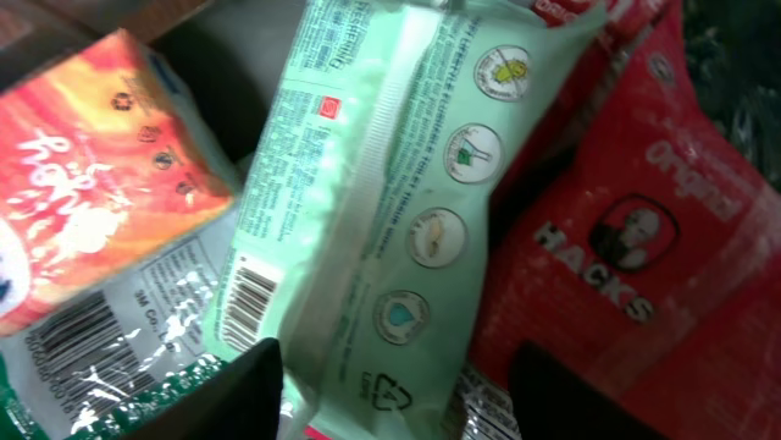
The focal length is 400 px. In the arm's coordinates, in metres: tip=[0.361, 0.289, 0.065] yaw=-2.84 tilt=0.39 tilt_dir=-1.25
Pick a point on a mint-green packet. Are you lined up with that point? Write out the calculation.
Mint-green packet: at (391, 183)
Going straight down, the gripper lands at: (389, 361)
Gap right in the image: about 0.000 m
Gap up in the image: about 0.042 m
Image right, in the arm's axes = (cos(yaw), sin(yaw)) = (cos(-2.84), sin(-2.84)) = (-0.955, -0.297)
Image up, in the arm's axes = (-sin(yaw), cos(yaw)) = (0.297, -0.955)
Move = gap right * image right + gap up * image up = 0.000 * (-0.955, -0.297) + 0.042 * (0.297, -0.955) = (0.012, -0.040) m
Target = tip + move = (0.361, 0.289) + (0.012, -0.040) = (0.373, 0.249) m
Distance to move = sqrt(0.012^2 + (-0.040)^2) = 0.042 m
Lined up (within 0.02 m)? 0.042 >= 0.02, so no
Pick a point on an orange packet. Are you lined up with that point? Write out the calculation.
Orange packet: at (84, 159)
Going straight down, the gripper lands at: (389, 361)
Gap right in the image: about -0.076 m
Gap up in the image: about 0.047 m
Image right, in the arm's axes = (cos(yaw), sin(yaw)) = (cos(-2.84), sin(-2.84)) = (-0.955, -0.297)
Image up, in the arm's axes = (-sin(yaw), cos(yaw)) = (0.297, -0.955)
Move = gap right * image right + gap up * image up = -0.076 * (-0.955, -0.297) + 0.047 * (0.297, -0.955) = (0.087, -0.022) m
Target = tip + move = (0.361, 0.289) + (0.087, -0.022) = (0.448, 0.267) m
Distance to move = sqrt(0.087^2 + (-0.022)^2) = 0.090 m
Lined up (within 0.02 m)? 0.090 >= 0.02, so no
